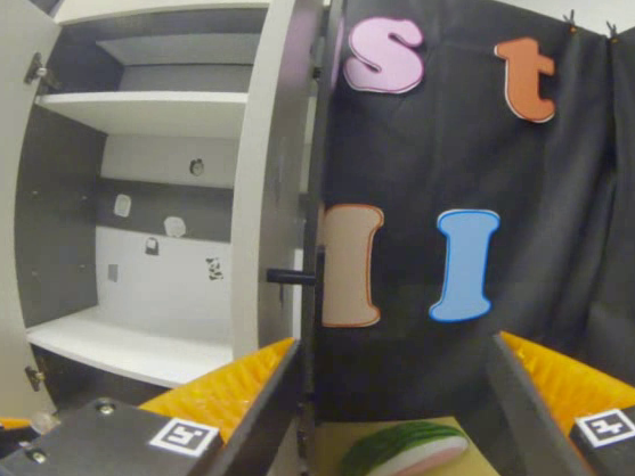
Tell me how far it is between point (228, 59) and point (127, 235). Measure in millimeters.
489 mm.
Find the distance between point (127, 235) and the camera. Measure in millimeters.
769 mm.
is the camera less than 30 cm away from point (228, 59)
No.
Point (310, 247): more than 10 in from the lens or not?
Yes.
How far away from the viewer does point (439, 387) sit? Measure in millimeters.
894 mm.
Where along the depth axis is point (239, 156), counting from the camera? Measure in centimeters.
19.6 cm.
